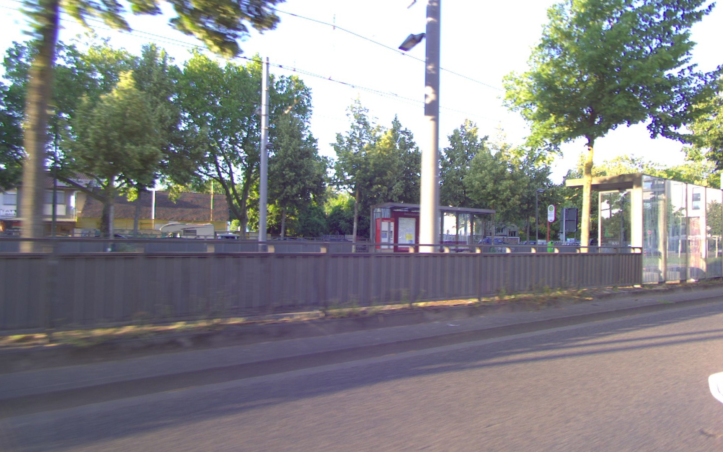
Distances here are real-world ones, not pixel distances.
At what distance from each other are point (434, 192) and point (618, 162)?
5944 centimetres

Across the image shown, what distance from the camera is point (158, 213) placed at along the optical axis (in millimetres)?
45927

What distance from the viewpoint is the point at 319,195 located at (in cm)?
2982

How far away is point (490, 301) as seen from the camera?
6.14 m

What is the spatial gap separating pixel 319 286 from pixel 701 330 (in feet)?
20.7

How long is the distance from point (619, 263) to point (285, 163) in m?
23.1

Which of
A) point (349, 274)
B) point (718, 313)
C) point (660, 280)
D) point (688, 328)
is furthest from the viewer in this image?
point (660, 280)

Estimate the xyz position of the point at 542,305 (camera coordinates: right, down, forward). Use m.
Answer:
(3.35, 1.41, 6.93)

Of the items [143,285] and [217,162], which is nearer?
[143,285]

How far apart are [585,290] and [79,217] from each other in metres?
48.3

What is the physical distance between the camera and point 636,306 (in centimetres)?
762

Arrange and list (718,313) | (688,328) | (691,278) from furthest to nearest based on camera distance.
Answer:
(691,278), (718,313), (688,328)

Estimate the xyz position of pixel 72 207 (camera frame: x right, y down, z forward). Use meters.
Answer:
(-33.63, -2.12, 44.00)

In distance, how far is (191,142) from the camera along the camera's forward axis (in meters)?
24.6

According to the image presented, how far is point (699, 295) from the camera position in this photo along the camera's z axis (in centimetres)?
912

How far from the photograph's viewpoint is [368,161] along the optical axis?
65.3 ft

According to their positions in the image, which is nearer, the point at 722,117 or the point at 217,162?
the point at 722,117

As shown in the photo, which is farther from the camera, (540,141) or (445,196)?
(445,196)

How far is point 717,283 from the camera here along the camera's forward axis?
11.1m

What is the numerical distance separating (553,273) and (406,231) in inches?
526

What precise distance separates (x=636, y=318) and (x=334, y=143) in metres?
15.5

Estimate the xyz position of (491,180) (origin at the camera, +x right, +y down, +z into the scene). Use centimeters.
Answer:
(855, -287, 2479)

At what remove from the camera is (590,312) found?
6.78 metres
